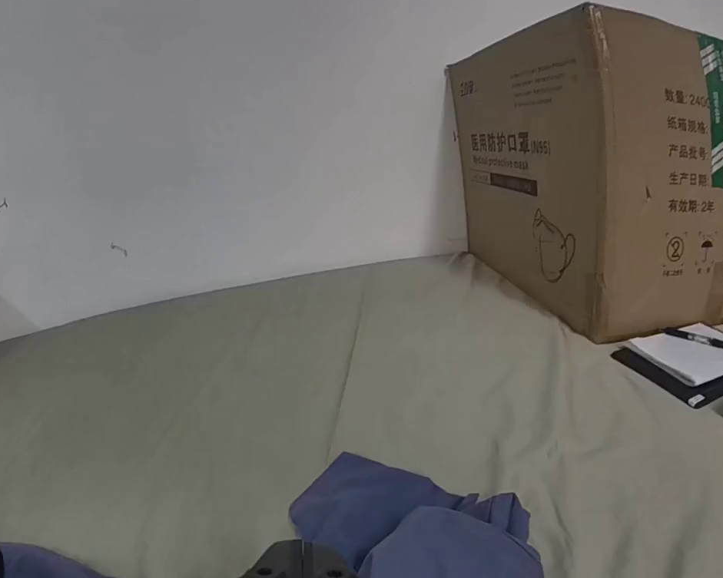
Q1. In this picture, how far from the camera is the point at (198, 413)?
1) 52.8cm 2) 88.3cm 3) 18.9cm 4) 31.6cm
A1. 1

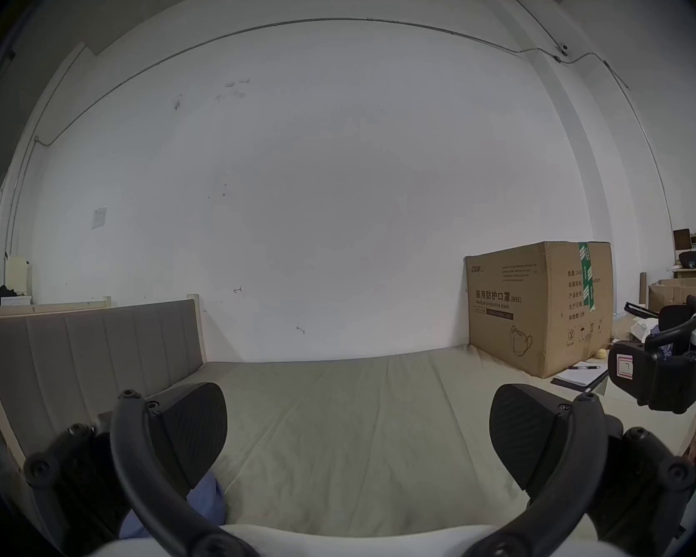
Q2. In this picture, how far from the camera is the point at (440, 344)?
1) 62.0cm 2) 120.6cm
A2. 2

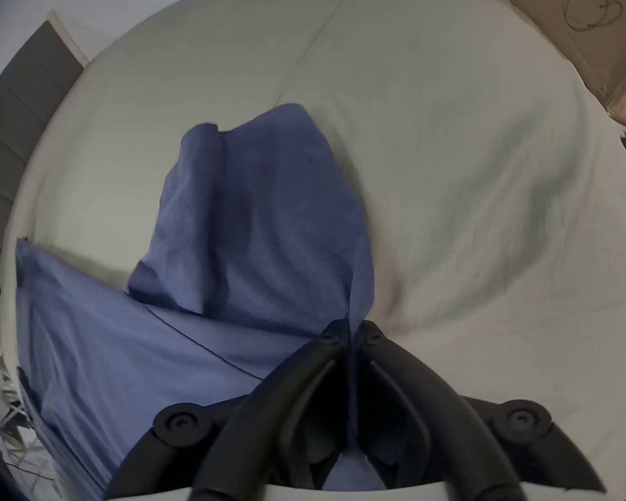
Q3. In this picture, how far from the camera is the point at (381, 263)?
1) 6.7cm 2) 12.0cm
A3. 2

